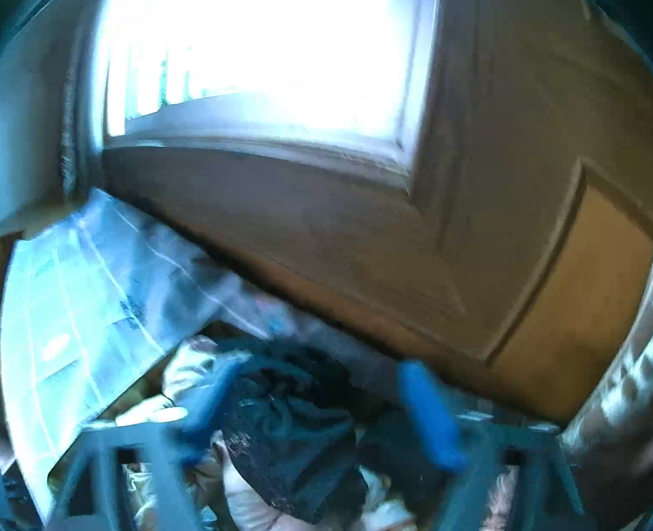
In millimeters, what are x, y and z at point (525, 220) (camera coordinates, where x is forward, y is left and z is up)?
(178, -172, 44)

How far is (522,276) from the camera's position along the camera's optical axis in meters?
0.196

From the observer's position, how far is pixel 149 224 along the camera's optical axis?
53.1cm

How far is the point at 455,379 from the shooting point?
10.95 inches

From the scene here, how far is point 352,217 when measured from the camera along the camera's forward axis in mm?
277

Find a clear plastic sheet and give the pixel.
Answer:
[88, 312]

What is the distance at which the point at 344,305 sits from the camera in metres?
0.331

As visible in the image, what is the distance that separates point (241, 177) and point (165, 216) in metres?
0.313

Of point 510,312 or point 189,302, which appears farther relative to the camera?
point 189,302

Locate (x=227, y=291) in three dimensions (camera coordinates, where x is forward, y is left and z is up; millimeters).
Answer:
(390, 154, -39)

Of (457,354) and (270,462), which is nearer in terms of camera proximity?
(270,462)

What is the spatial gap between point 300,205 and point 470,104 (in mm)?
219

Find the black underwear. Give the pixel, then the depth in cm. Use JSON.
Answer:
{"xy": [292, 453], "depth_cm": 14.6}

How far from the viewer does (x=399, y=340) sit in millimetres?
304

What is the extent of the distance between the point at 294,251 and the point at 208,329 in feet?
0.512

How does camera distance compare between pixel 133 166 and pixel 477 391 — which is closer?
pixel 477 391

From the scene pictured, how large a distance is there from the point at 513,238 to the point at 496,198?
38 mm

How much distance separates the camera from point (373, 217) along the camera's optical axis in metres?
0.263

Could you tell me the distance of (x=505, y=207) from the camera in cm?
18.5
